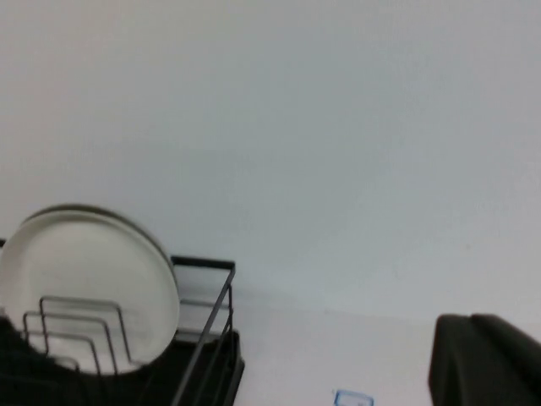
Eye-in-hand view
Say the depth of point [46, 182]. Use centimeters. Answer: 63.9cm, roughly.
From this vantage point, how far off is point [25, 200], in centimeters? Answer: The depth is 65.7cm.
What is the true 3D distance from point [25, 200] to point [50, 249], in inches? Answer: I'd say 9.2in.
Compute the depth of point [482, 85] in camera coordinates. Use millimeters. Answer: Approximately 508mm.
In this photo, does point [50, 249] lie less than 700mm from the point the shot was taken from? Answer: Yes.
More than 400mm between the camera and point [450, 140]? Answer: Yes.
